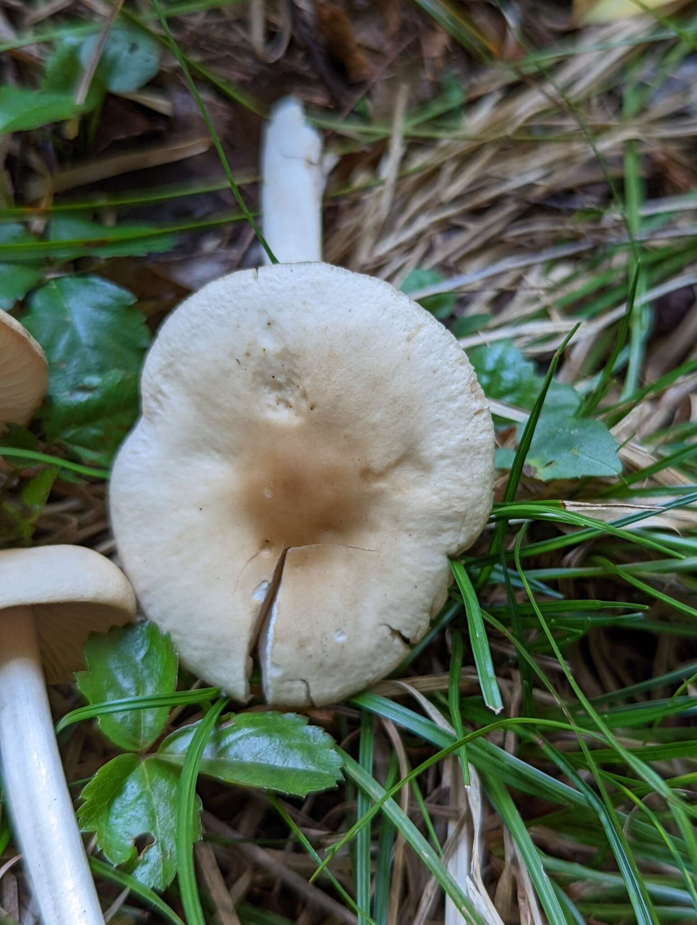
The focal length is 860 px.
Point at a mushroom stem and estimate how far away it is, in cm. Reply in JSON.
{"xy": [293, 185], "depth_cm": 15.6}
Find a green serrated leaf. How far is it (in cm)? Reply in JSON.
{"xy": [89, 362], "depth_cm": 13.4}
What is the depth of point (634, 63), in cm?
17.7
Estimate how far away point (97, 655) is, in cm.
11.8
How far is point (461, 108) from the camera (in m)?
0.173
